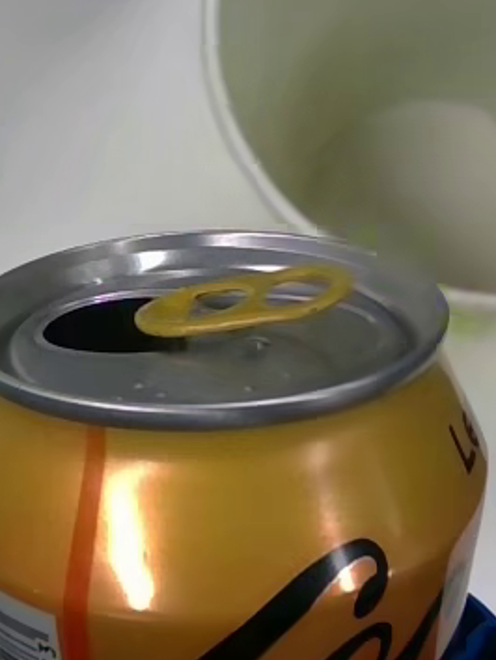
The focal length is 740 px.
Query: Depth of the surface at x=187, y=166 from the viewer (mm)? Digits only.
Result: 517
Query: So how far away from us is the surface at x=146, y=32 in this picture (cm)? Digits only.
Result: 53.8
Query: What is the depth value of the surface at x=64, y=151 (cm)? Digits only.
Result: 53.0
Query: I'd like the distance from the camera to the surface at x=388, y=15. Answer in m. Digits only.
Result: 0.389
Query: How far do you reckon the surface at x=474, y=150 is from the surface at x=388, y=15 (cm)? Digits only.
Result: 12.6
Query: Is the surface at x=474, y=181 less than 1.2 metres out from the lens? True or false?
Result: True
